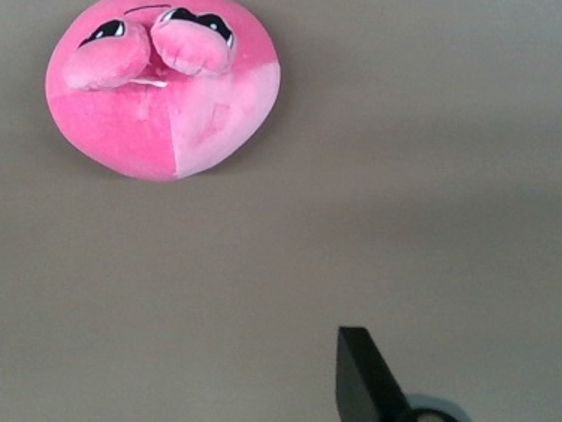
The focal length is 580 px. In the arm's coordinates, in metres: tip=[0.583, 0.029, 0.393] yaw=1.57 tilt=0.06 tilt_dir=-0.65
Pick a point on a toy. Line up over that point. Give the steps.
Toy: at (163, 90)
Going straight down, the gripper lands at: (206, 151)
Offset right in the image ≈ -0.028 m
Offset up in the image ≈ 0.049 m
Image right, in the arm's axes = (cos(yaw), sin(yaw)) = (cos(1.57), sin(1.57)) = (0.001, 1.000)
Image up, in the arm's axes = (-sin(yaw), cos(yaw)) = (-1.000, 0.001)
Move = offset right * image right + offset up * image up = -0.028 * (0.001, 1.000) + 0.049 * (-1.000, 0.001) = (-0.049, -0.028) m
New position = tip + move = (0.583, 0.029) + (-0.049, -0.028) = (0.534, 0.001) m
Length of the move = sqrt((-0.049)^2 + (-0.028)^2) = 0.056 m
Lined up before the move (within 0.02 m)? 0.056 >= 0.02, so no
